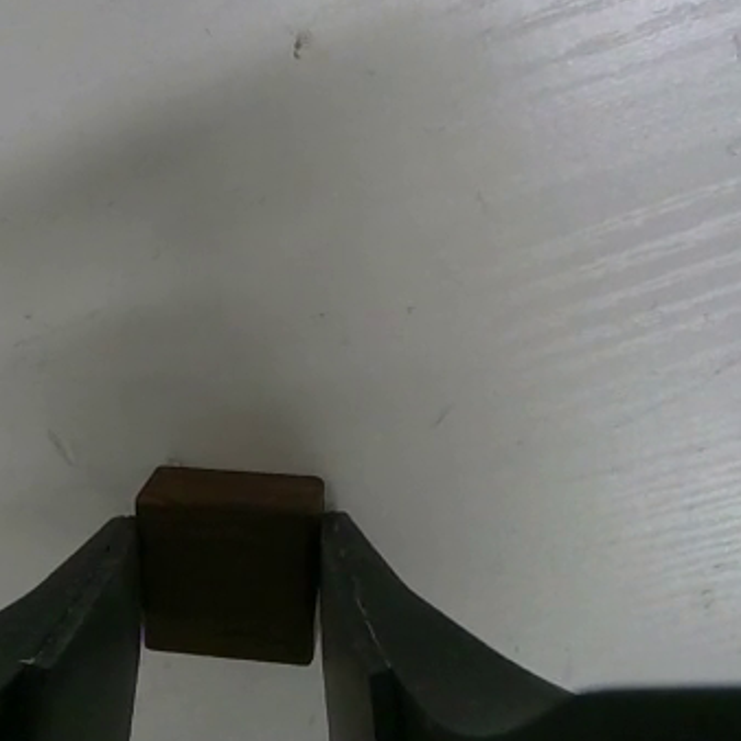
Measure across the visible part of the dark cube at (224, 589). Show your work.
True span ≈ 3.1 cm
Opposite edges: (220, 655), (232, 471)
Apparent span = √((232 − 220)² + (655 − 471)²) = 184 px
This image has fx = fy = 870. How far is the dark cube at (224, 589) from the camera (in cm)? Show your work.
Distance = focal length × true span ÷ apparent span = 870 × 3.1 ÷ 184 = 14.7 cm
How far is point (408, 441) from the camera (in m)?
0.145
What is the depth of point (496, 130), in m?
0.127
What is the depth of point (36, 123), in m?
0.137
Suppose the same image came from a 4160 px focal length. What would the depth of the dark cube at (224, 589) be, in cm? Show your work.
Distance = focal length × true span ÷ apparent span = 4160 × 3.1 ÷ 184 = 70.1 cm
